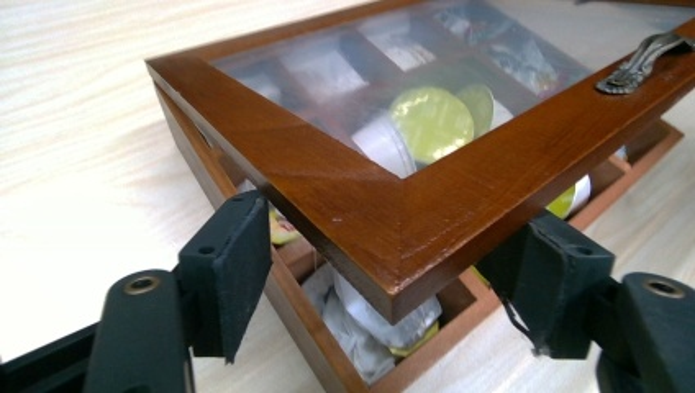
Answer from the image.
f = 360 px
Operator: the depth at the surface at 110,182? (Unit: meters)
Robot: The surface at 110,182 sits about 0.209 meters away.
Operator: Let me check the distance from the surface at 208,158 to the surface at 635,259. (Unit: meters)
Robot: I get 0.261 meters.
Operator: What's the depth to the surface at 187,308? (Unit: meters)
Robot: Maybe 0.066 meters.
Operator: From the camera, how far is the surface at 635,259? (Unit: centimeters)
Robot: 22.5 centimeters or so.
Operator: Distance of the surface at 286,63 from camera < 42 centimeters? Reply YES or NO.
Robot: YES
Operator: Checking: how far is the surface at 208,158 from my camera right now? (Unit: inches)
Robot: It's 6.4 inches away.
